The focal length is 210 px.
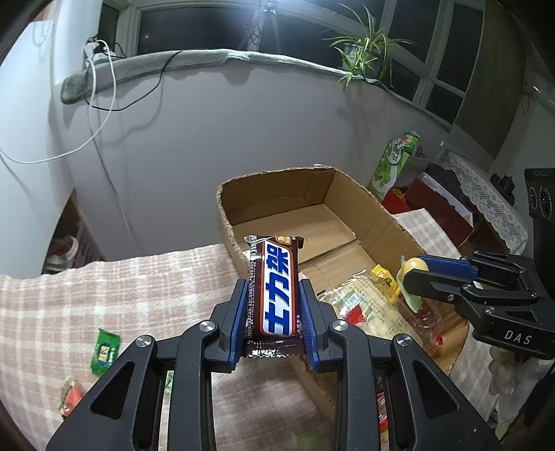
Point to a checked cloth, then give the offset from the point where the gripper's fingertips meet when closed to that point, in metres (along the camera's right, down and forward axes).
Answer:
[104,298], offset (-0.164, 0.031, 0.020)

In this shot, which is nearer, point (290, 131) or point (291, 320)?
point (291, 320)

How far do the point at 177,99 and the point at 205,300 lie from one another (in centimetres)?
45.5

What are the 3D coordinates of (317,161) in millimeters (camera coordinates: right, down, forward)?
(145, -229, 675)

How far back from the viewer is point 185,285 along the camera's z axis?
18.6cm

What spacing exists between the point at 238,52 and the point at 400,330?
0.56 m

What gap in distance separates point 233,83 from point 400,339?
0.54 meters

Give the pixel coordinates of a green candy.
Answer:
(104, 352)

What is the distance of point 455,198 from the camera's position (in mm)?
647

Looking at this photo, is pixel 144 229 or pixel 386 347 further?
pixel 144 229

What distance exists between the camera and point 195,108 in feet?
1.40

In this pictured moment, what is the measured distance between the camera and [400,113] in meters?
0.61

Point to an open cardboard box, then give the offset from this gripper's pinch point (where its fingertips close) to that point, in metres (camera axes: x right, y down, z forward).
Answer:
(278, 194), offset (0.005, -0.078, 0.122)

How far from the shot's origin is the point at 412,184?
0.64 meters

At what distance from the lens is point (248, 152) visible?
563mm

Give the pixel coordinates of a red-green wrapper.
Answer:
(71,399)

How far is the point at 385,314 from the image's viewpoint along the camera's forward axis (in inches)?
6.07

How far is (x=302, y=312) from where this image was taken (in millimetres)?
98

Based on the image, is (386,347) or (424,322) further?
(424,322)

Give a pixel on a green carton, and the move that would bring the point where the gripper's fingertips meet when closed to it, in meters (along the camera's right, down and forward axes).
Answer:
(392,163), offset (0.466, -0.300, 0.590)

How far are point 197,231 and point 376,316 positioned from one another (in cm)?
66.8

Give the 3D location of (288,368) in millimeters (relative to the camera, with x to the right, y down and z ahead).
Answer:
(12, 115, 151)
